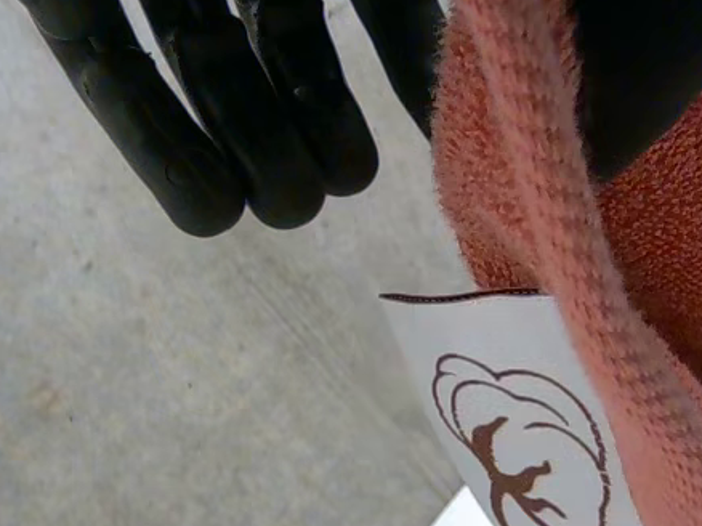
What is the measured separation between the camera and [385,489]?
2.500 feet

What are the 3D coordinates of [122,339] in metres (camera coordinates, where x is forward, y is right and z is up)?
(0.700, -0.252, -0.084)

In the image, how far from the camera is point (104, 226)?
0.716m

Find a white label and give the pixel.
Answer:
(523, 446)

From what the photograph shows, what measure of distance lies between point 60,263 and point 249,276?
0.209m

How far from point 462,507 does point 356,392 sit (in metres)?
0.184

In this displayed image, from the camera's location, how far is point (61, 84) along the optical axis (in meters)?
0.728

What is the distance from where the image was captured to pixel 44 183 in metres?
0.703

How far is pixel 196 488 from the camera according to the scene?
2.288 feet

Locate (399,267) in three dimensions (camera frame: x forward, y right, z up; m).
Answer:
(0.820, 0.064, -0.005)

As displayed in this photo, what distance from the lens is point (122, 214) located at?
2.374 feet

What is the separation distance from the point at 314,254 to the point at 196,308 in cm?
15.8

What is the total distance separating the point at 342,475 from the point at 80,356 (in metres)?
0.324

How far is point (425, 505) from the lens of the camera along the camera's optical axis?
0.773 meters

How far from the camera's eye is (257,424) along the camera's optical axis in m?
0.728
